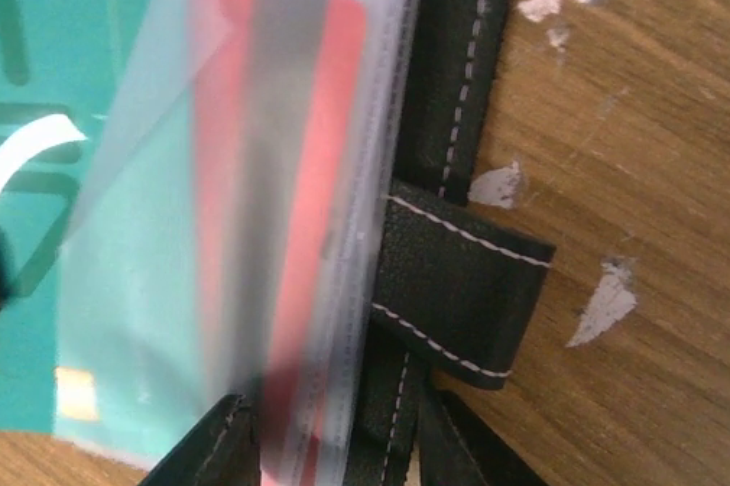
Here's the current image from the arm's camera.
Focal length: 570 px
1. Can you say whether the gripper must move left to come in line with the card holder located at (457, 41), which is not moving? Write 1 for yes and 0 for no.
0
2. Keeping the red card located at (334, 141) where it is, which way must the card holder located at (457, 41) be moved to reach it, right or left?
left
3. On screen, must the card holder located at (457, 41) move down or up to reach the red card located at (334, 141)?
down
